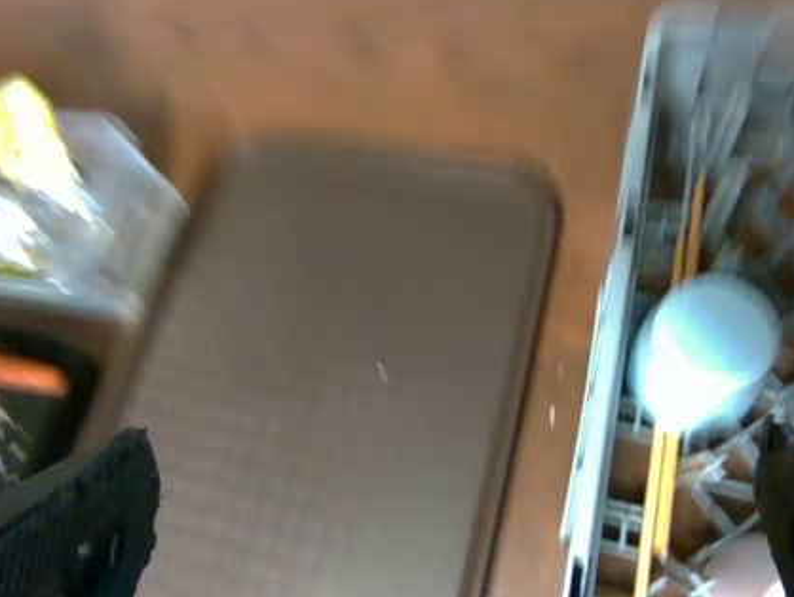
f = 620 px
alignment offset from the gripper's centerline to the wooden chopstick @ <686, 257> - Right by 15.6 cm, down by 9.6 cm.
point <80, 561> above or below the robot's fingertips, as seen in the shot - Below.
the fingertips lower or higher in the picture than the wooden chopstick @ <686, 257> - Lower.
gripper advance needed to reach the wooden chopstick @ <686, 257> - 29.0 cm.
